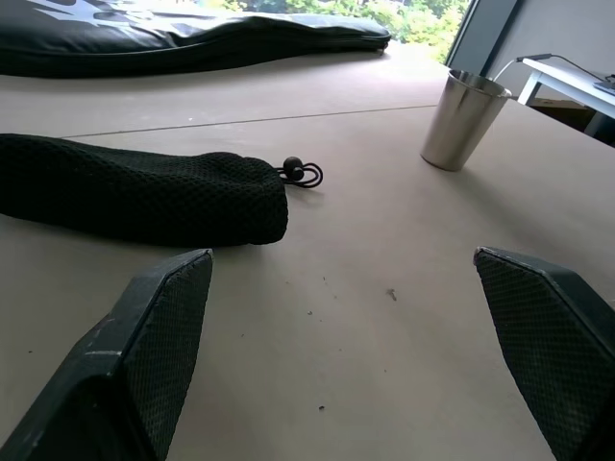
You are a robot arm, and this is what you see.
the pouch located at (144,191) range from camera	17 centimeters
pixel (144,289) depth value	7 centimeters
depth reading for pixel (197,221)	18 centimeters
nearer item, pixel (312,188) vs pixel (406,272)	pixel (406,272)
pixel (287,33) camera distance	49 centimeters
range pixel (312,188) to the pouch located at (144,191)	12 centimeters
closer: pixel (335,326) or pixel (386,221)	pixel (335,326)
